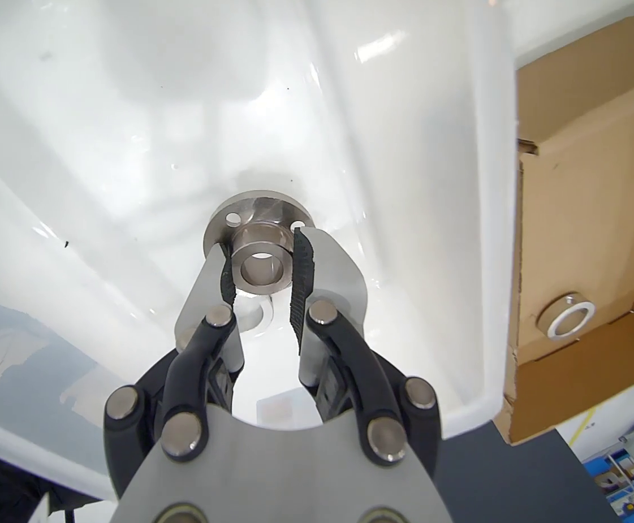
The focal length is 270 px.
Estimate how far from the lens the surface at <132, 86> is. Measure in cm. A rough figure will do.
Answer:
approximately 11 cm
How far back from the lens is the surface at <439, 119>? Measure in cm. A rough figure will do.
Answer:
approximately 15 cm
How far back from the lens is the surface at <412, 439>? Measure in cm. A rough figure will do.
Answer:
approximately 7 cm
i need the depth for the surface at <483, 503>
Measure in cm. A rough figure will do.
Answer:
approximately 65 cm
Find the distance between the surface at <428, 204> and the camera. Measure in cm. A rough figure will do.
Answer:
approximately 18 cm
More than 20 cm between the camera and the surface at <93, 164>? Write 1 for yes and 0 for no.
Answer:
0
